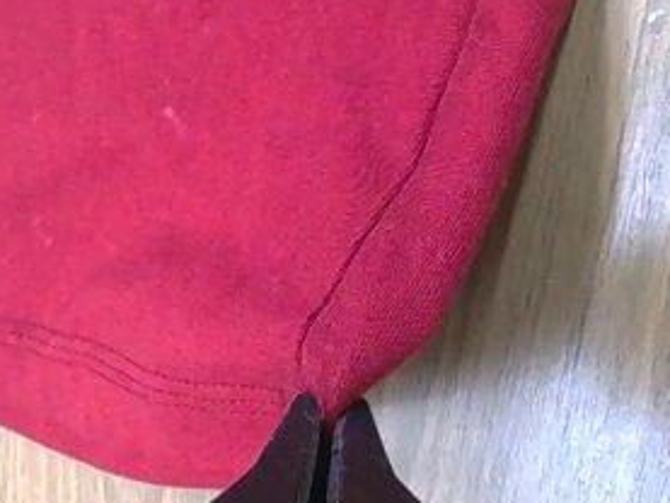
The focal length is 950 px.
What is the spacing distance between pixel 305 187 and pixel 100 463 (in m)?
0.102

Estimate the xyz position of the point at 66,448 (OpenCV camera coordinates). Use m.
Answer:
(-0.074, 0.055, 0.262)

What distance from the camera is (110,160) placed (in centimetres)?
23.6

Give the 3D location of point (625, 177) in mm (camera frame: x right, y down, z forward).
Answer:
(54, -14, 175)

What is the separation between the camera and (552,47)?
178 mm

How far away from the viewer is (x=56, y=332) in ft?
0.835

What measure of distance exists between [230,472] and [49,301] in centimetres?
7.1

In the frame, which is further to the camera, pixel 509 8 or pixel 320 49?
pixel 320 49

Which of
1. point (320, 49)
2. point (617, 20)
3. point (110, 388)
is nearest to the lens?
point (617, 20)

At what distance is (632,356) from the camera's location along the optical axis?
179 mm

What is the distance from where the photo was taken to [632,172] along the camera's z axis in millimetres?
174

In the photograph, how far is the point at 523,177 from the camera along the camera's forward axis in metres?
0.185

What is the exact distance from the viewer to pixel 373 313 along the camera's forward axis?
17.8 cm

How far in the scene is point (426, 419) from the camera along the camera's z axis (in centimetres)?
20.4

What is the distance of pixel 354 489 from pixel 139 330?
5.58 inches

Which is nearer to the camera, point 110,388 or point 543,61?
point 543,61

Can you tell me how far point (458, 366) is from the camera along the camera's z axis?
0.198m

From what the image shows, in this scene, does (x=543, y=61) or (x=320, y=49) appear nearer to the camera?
(x=543, y=61)

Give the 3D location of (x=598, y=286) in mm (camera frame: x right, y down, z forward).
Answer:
(51, 7, 180)

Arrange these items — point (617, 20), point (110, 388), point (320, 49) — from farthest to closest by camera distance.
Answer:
point (110, 388) → point (320, 49) → point (617, 20)

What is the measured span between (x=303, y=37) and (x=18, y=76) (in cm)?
8.8

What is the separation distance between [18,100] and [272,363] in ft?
0.329

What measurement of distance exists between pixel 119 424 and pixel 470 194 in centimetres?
11.8
